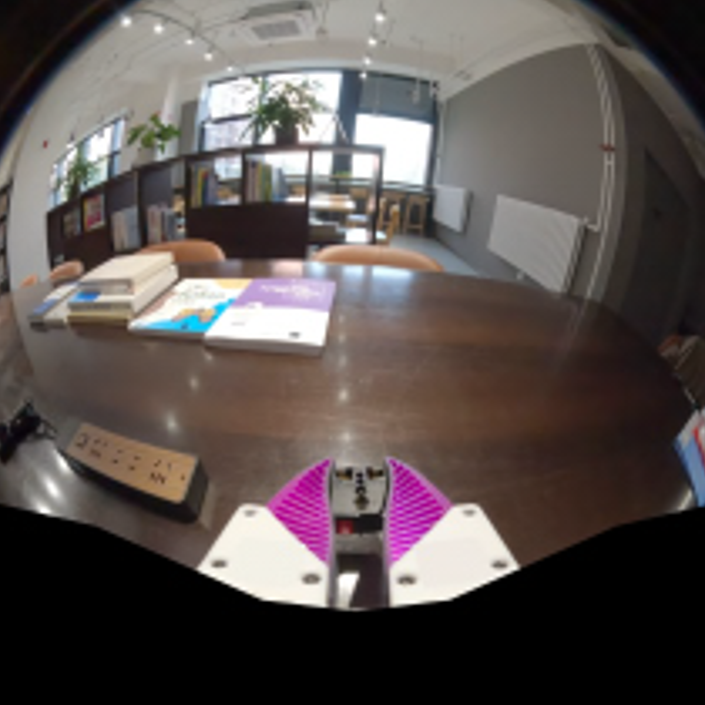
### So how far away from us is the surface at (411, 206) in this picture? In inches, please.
206.5 in.

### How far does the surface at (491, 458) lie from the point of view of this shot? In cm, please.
About 29.5 cm.

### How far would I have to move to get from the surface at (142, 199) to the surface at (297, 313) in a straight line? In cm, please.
Close to 181.0 cm.

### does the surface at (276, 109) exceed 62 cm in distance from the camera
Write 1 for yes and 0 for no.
1

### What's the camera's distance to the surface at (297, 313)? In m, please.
Estimated at 0.507 m.

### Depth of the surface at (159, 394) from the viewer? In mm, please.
329 mm, roughly.

